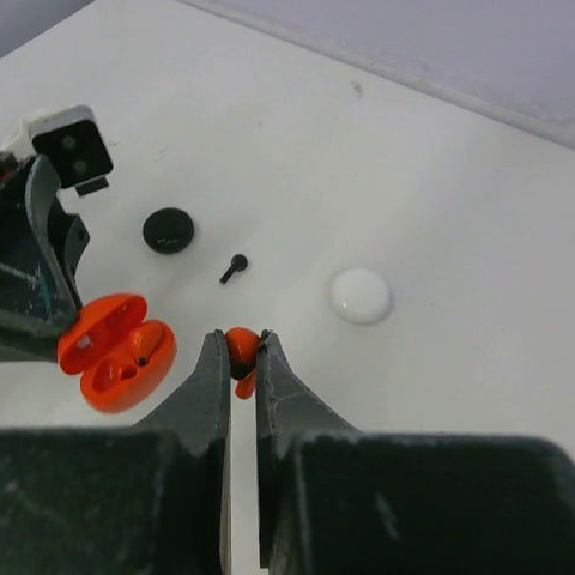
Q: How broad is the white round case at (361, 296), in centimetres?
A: About 5.0 centimetres
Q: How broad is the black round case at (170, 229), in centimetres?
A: About 4.9 centimetres
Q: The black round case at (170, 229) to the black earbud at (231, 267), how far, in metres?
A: About 0.072 metres
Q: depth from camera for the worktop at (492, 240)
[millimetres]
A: About 421 millimetres
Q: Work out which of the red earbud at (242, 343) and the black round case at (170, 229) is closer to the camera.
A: The red earbud
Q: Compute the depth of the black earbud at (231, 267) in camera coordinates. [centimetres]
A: About 41.9 centimetres
